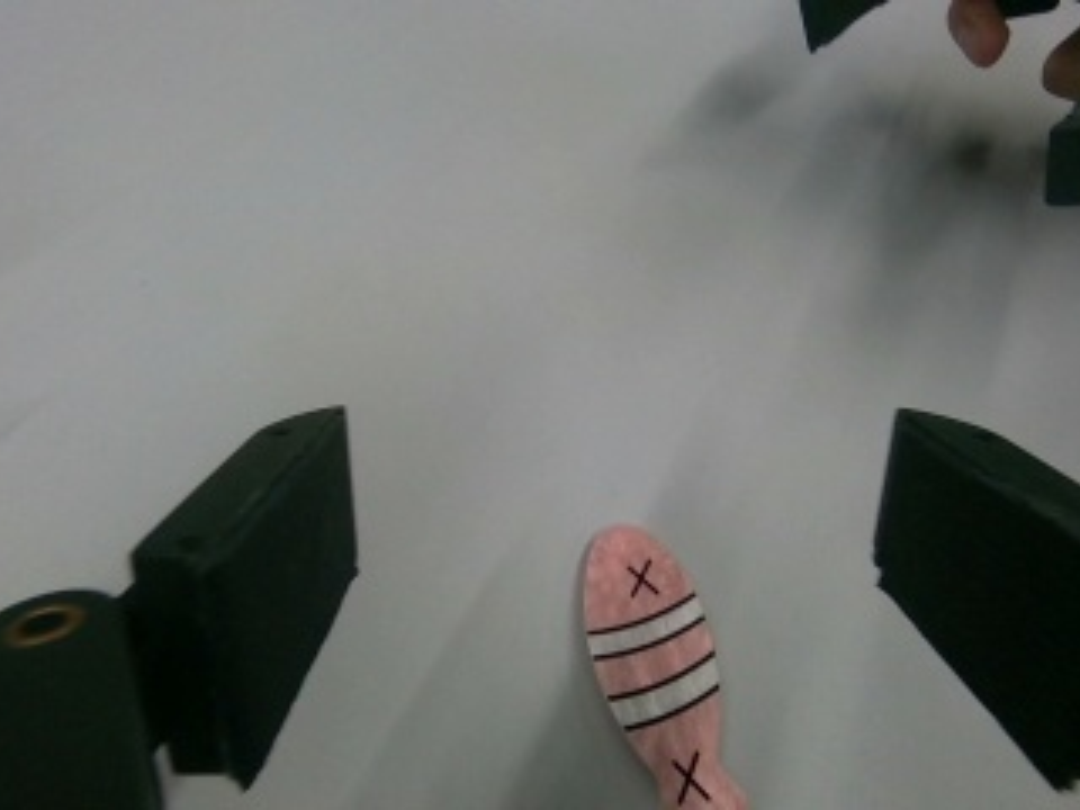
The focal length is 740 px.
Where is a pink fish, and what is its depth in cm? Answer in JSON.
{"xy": [646, 622], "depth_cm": 13.8}
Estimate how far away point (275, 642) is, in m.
0.075
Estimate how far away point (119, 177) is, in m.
0.197
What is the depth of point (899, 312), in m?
0.210
